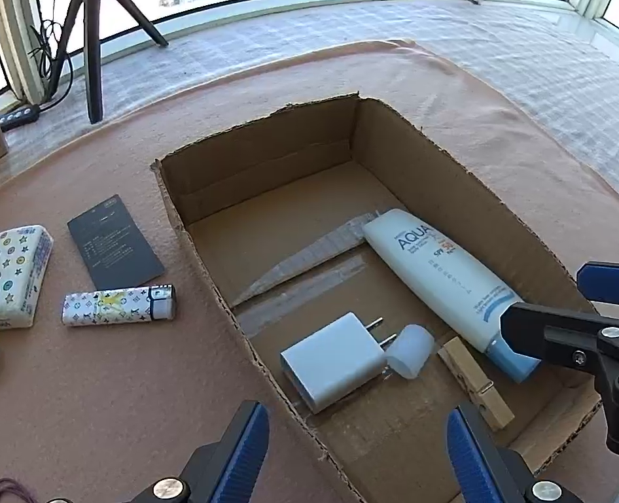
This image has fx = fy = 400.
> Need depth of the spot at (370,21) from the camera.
0.580 m.
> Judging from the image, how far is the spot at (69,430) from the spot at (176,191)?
0.166 m.
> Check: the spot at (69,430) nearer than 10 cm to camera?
Nope.
